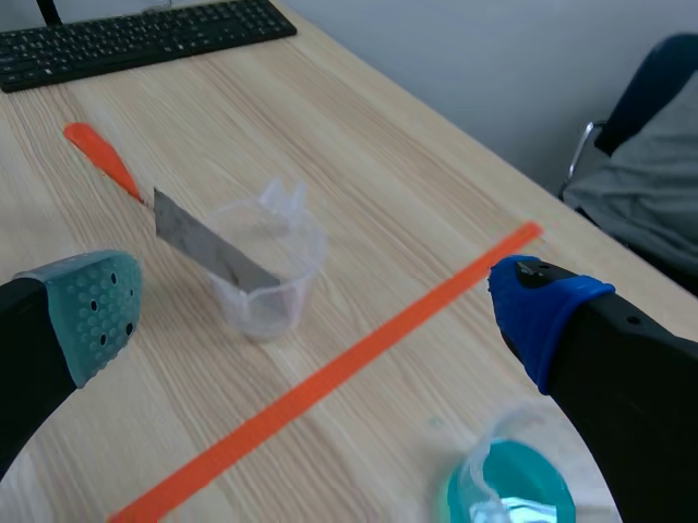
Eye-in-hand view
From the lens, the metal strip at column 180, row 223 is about 11.2 inches away.
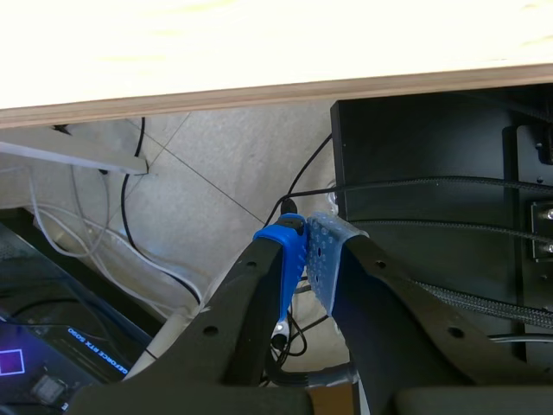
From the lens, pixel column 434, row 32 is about 2.7 inches away.
